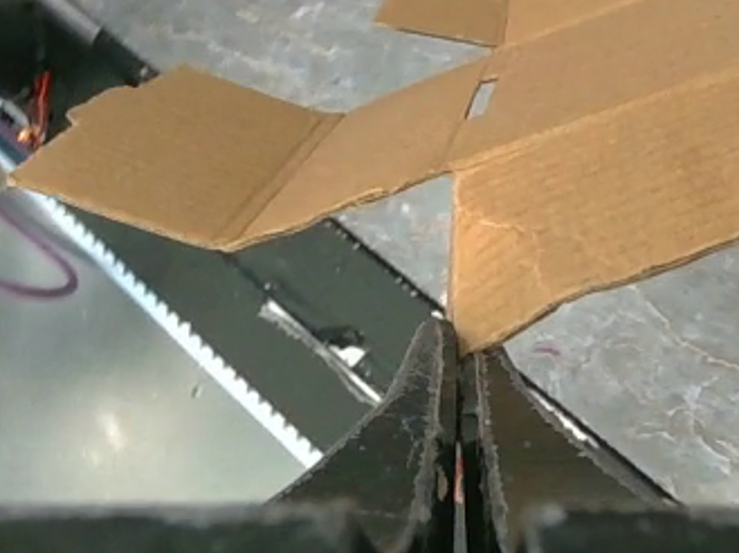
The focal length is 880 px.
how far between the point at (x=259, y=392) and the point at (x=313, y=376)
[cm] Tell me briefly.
Looks like 4.1 cm.
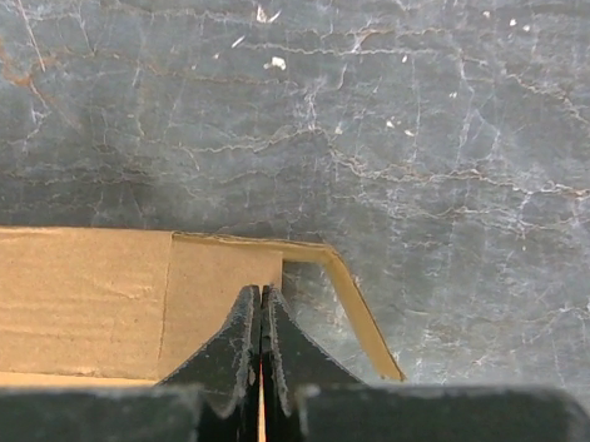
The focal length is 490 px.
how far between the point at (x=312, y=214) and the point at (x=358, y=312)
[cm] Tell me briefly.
Looks like 5.6 cm.
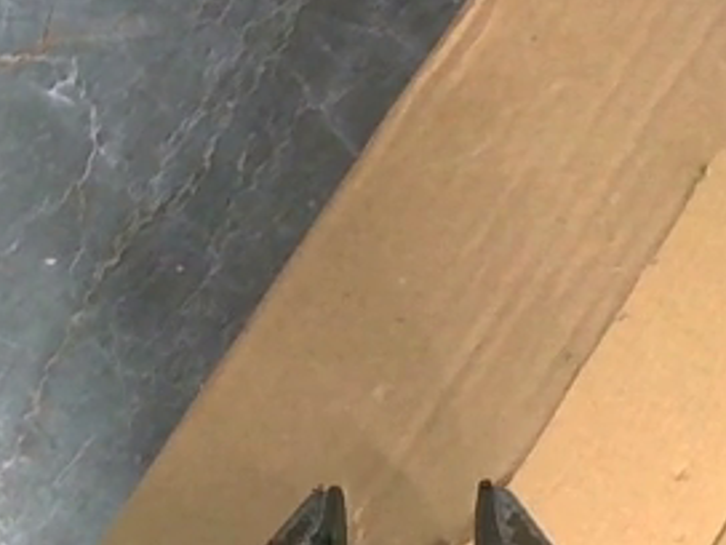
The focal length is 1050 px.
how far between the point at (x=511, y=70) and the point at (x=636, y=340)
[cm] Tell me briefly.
Looks like 12.6 cm.
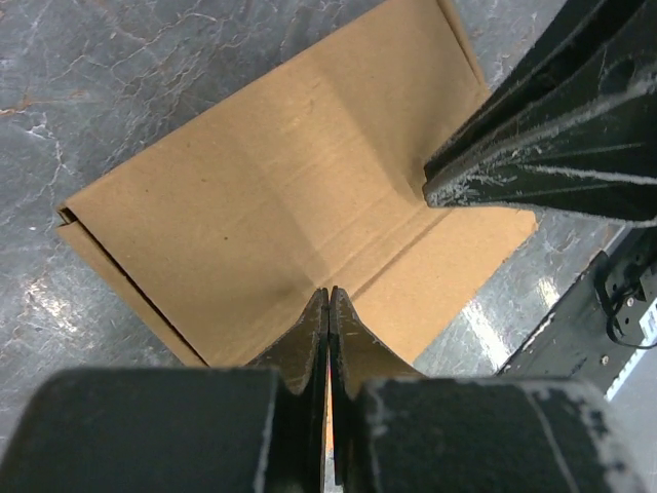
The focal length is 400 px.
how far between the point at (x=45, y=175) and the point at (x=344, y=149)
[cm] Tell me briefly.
Looks like 12.2 cm.
